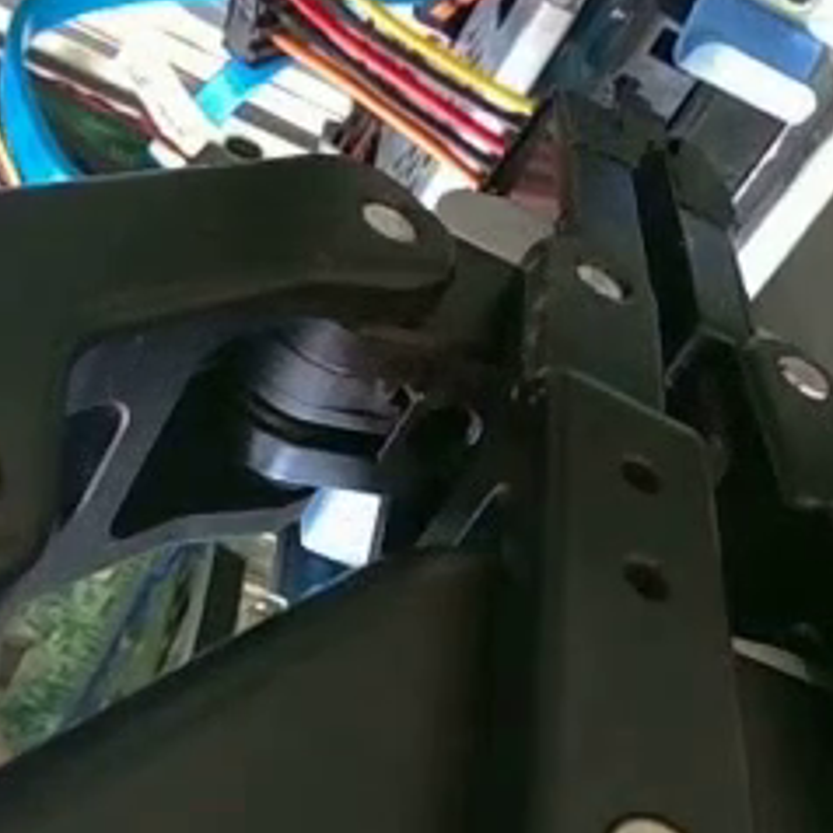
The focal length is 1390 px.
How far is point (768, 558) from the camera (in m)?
0.11
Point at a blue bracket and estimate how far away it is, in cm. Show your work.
Position in the image: (754, 54)
Edge pixels: (684, 15), (813, 86)
Size in pixels = √((813 - 684)² + (86 - 15)²) = 147 px
Physical size ≈ 1.7 cm
Depth = focal length · physical size / size in pixels = 1390 · 1.7 / 147 = 16.1 cm
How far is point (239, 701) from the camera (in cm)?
7.3
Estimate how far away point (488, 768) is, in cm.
7.3
